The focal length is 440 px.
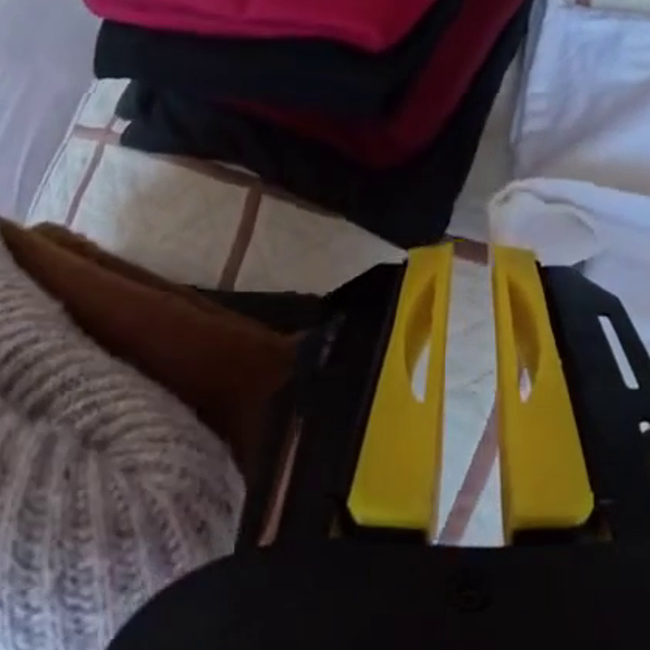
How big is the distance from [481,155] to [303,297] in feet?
0.450

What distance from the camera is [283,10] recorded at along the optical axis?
0.455 ft

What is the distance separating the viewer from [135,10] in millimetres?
193

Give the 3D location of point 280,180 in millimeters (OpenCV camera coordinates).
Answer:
(-30, -88, 265)

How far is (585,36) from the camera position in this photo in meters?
0.214

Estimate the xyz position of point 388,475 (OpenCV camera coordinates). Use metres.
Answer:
(0.010, 0.025, 0.071)

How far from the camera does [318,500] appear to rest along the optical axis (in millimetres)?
71

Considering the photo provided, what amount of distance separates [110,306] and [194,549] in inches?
4.69

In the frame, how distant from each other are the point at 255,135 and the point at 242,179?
0.155 feet

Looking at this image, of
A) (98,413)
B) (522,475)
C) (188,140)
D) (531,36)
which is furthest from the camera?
(188,140)

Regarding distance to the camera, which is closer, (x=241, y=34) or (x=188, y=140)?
(x=241, y=34)

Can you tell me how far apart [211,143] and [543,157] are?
21.6 centimetres

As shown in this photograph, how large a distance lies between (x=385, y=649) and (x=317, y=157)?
22.9 cm

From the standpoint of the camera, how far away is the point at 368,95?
0.453 ft

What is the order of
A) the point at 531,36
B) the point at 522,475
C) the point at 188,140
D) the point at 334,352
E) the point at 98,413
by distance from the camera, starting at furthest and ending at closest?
the point at 188,140, the point at 531,36, the point at 98,413, the point at 334,352, the point at 522,475

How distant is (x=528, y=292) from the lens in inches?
3.68

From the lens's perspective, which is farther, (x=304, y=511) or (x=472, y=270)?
(x=472, y=270)

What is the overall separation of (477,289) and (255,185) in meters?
0.164

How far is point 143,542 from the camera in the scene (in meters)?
0.087

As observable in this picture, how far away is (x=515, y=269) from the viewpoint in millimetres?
102

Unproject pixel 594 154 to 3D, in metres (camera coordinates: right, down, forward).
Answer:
(0.156, -0.099, 0.208)

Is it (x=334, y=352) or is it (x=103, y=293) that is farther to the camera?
(x=103, y=293)

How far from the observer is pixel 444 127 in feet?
0.686
